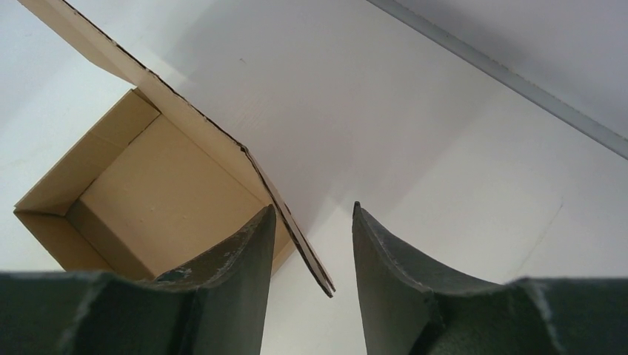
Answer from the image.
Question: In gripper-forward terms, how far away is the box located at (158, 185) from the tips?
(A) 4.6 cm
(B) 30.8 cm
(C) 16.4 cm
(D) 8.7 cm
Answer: C

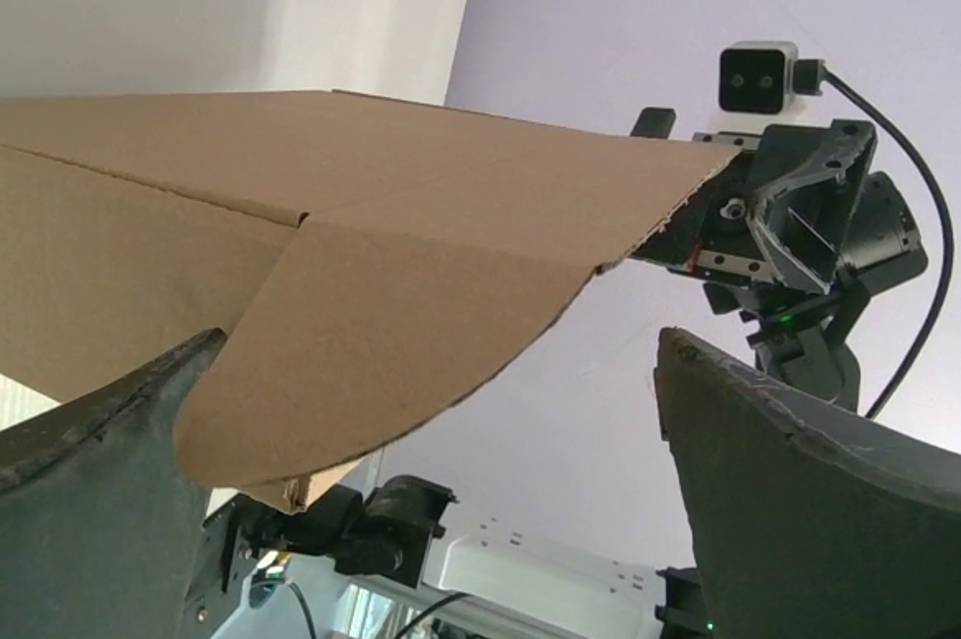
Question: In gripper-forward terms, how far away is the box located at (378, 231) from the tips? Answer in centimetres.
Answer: 1.2 cm

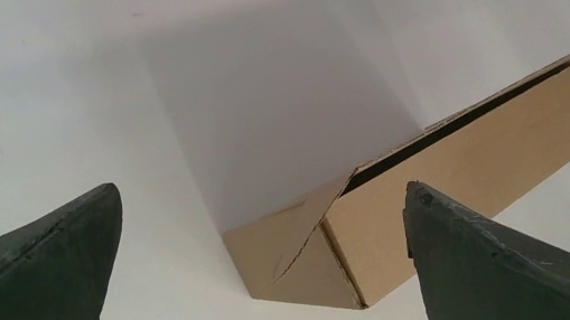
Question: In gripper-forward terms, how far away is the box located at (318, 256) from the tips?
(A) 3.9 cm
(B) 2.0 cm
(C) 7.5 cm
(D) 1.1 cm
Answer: A

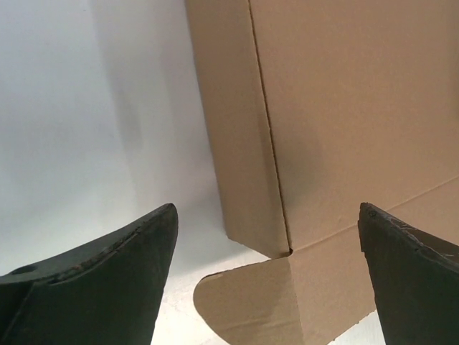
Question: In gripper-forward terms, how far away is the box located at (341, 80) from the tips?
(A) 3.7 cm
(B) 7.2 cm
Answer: B

